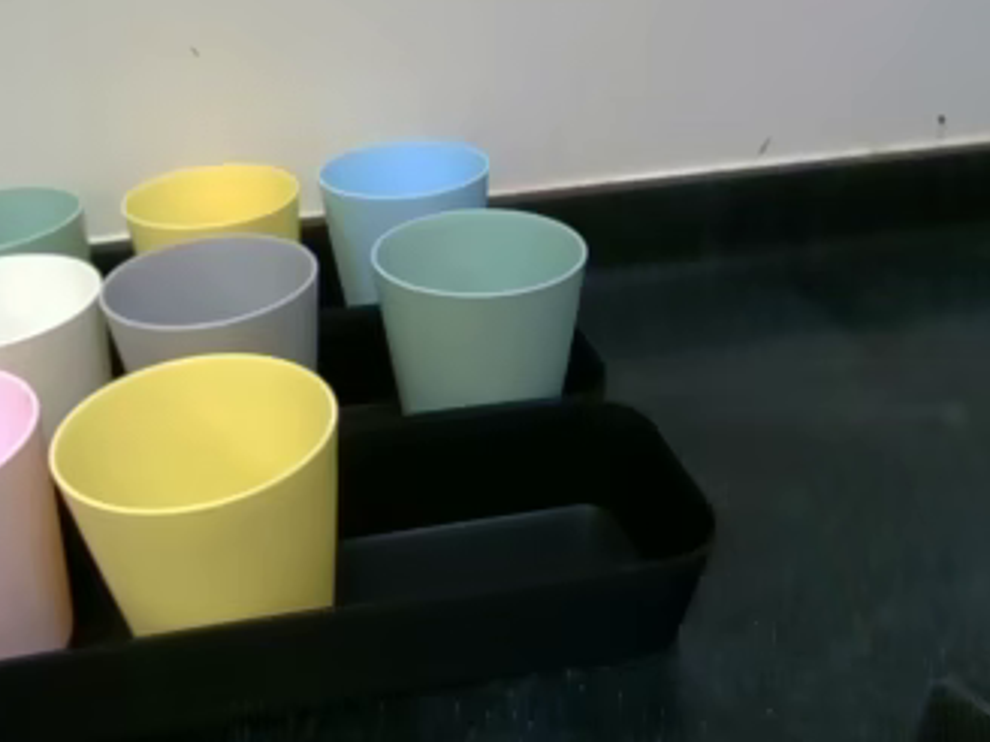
If the picture were rotated 90 degrees clockwise, would the yellow cup located at (191, 459) appear above or below the white cup located at (4, 315)?
=> below
To keep a tool well away from the yellow cup located at (191, 459), on which side of the white cup located at (4, 315) should it wait, right or left in the image?
=> left
